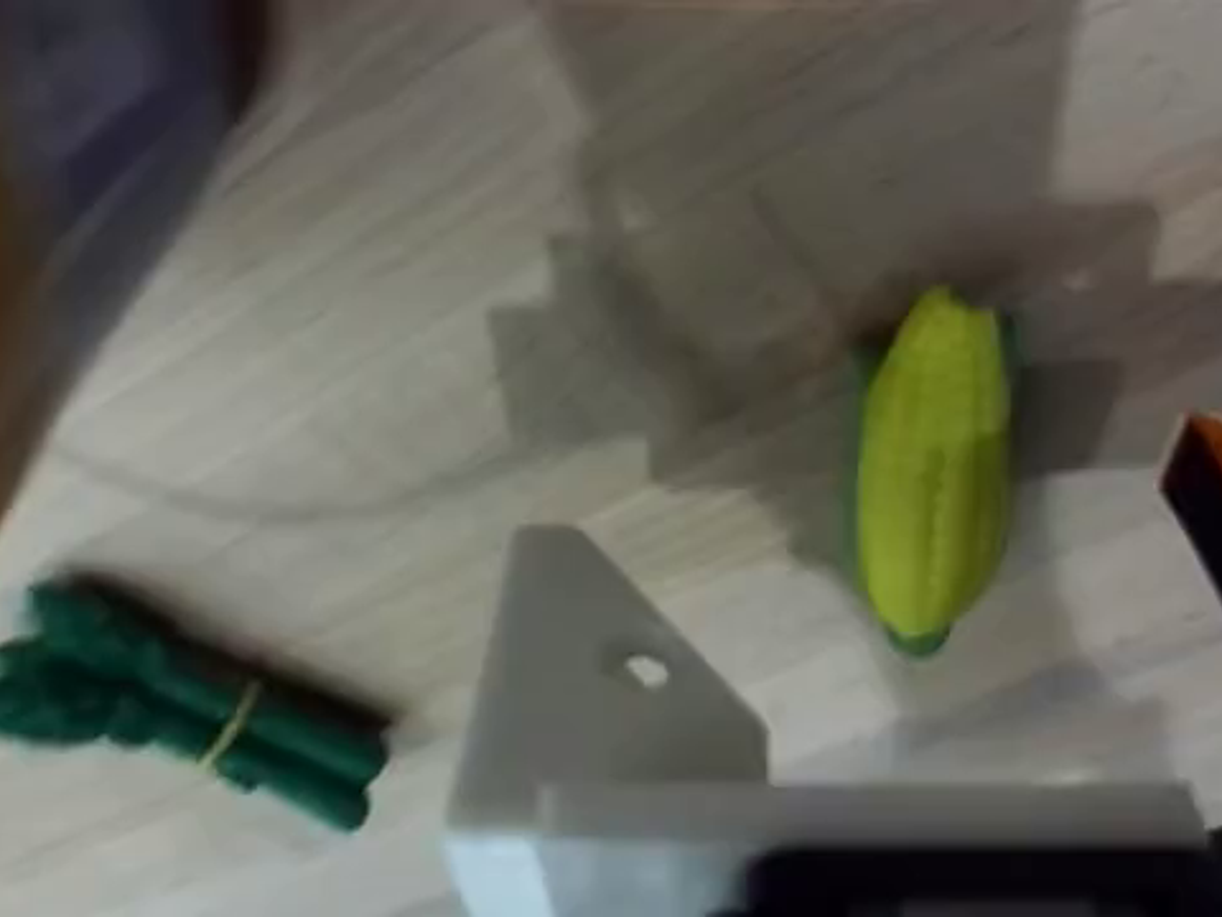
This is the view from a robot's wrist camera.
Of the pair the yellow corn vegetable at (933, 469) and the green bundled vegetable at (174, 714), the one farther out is the green bundled vegetable.
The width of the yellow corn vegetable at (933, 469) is 3.2 centimetres.
